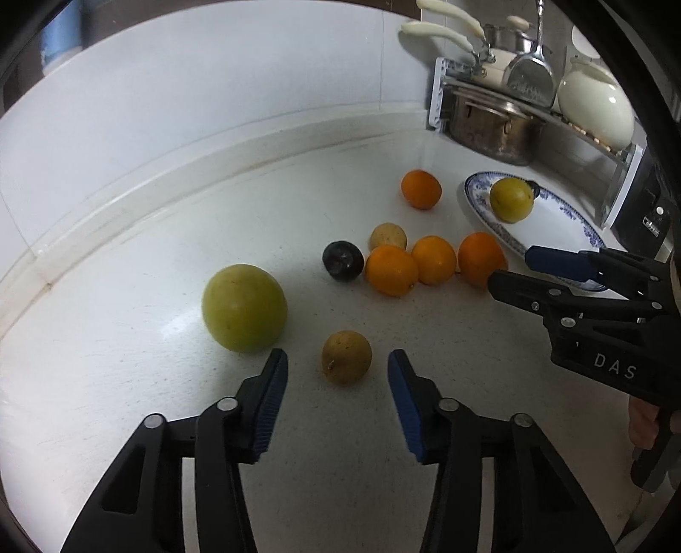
> If you trim the photo inward from its right edge, which gets cut off first, the small yellow fruit at pixel (x=388, y=233) or the yellow-green round fruit at pixel (x=244, y=309)?
the small yellow fruit
> If a person looks straight into the lens, is the small yellow fruit at pixel (x=388, y=233) on their right side relative to the yellow-green round fruit at pixel (x=244, y=309)?
no
> In a camera coordinate system whose z axis points into the scene, would the yellow-green round fruit at pixel (x=244, y=309) sit at a higher z than the small yellow fruit at pixel (x=388, y=233)?
no
